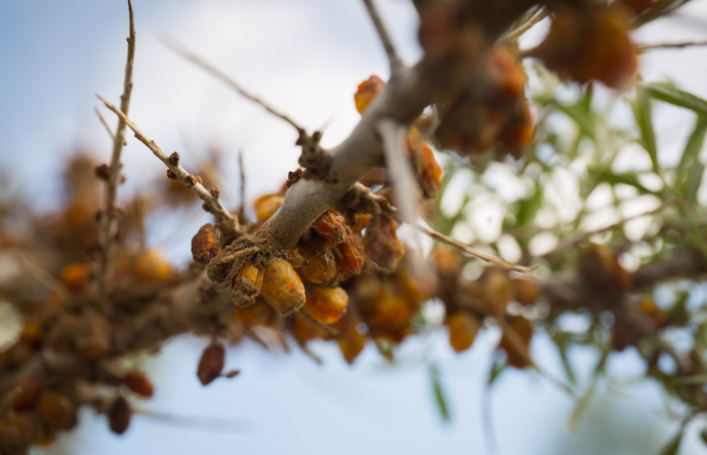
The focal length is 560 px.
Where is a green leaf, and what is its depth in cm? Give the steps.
Location: (646, 124)
Opposite edges: (638, 87), (657, 173)
Size in the image = sqrt((657 - 638)^2 + (173 - 87)^2) = 88 px
True size: about 2.0 cm
Distance = focal length * true size / size in the image = 560 * 2.0 / 88 = 12.7 cm
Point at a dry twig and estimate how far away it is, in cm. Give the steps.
Location: (179, 171)
Opposite edges: (98, 96), (237, 228)
Size in the image = sqrt((237 - 98)^2 + (228 - 96)^2) = 192 px
True size: about 2.8 cm
Distance = focal length * true size / size in the image = 560 * 2.8 / 192 = 8.2 cm
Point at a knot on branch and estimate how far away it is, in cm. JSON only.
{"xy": [313, 156], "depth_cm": 7.2}
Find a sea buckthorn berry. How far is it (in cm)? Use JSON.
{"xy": [382, 242], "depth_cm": 8.0}
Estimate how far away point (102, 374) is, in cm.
14.5
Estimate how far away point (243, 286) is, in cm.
7.9
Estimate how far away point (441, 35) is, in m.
0.059
